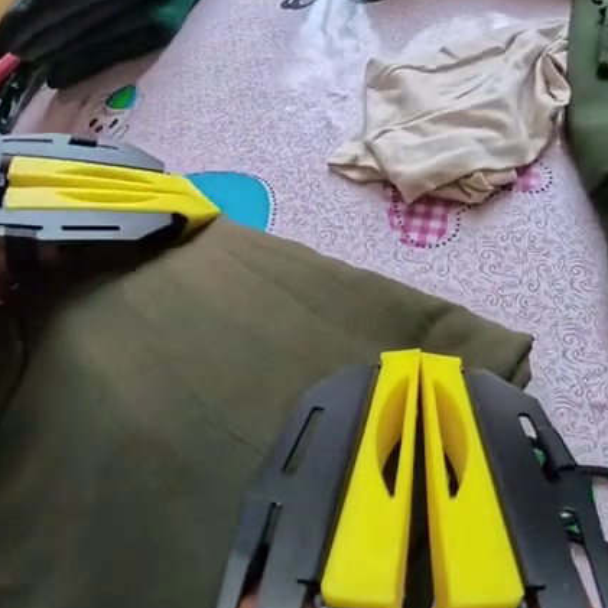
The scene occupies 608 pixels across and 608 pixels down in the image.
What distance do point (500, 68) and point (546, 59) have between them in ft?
0.123

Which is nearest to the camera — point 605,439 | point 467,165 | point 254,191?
point 605,439

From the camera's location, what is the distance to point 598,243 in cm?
20.7

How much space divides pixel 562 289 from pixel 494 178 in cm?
8.5

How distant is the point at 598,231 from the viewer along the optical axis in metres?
0.209

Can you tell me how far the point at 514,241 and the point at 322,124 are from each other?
0.190 meters

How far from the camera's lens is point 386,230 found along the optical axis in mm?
271

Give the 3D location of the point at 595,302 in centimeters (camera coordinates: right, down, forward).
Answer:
(17.1, -0.5, 19.7)

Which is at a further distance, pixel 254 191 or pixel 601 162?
pixel 254 191

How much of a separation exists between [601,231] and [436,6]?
11.39 inches

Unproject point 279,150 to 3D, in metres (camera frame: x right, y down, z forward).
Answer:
(-0.025, -0.129, 0.339)

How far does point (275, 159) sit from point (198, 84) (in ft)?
0.620

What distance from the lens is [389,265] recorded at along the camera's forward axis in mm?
262

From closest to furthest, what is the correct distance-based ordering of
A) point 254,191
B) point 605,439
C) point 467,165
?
point 605,439
point 467,165
point 254,191

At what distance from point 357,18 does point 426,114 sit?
0.189 meters

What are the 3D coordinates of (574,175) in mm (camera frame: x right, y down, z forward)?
(176, -94, 227)

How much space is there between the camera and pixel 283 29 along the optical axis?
1.345 ft

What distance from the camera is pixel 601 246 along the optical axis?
205mm

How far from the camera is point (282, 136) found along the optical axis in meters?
0.344

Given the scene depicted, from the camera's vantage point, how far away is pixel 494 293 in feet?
0.742

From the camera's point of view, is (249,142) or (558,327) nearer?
(558,327)

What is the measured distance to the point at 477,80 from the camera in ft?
0.908

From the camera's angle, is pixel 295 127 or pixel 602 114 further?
pixel 295 127
